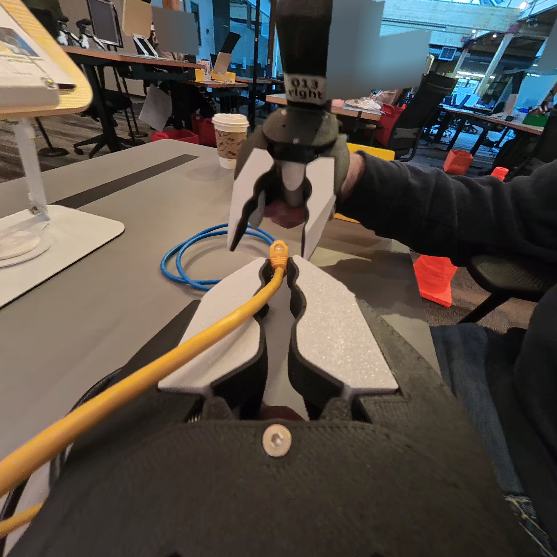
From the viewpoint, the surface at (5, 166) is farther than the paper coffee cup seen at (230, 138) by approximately 1517 millimetres.
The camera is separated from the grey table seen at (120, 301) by 265 millimetres.
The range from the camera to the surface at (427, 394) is 61 millimetres.
